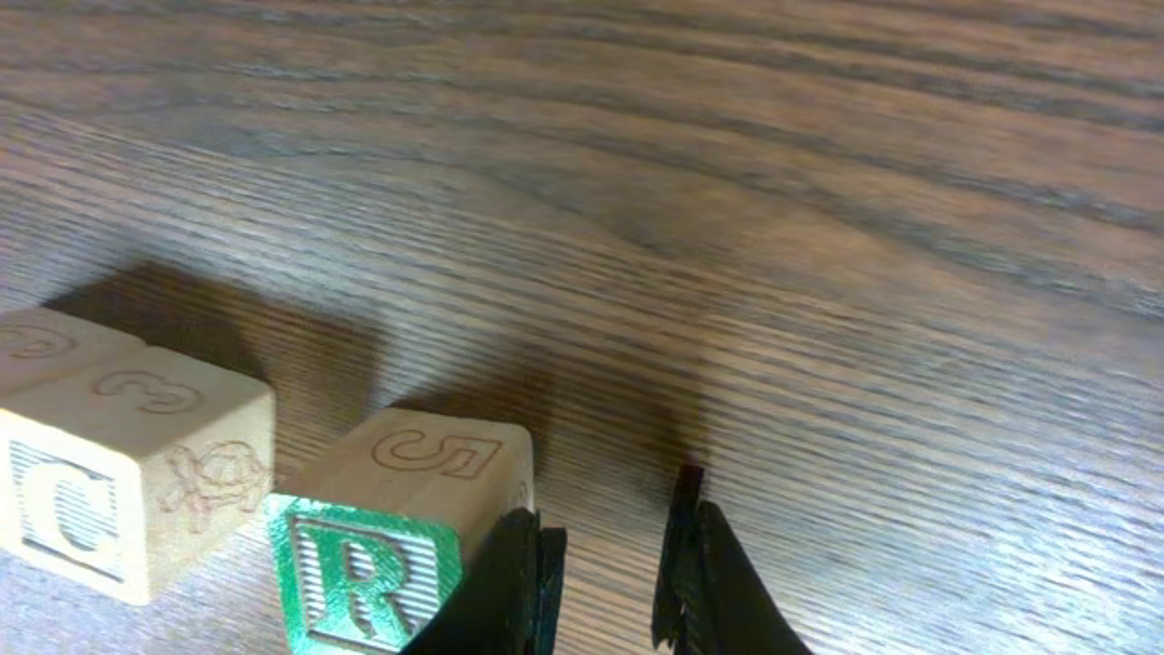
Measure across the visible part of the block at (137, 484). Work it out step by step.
Real size ≈ 4.4 cm
Endpoints: (137, 352), (137, 603)
Apparent size = 603 - 352 = 251 px
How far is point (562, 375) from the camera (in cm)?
9.8
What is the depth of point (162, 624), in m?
0.144
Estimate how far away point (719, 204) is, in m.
0.085
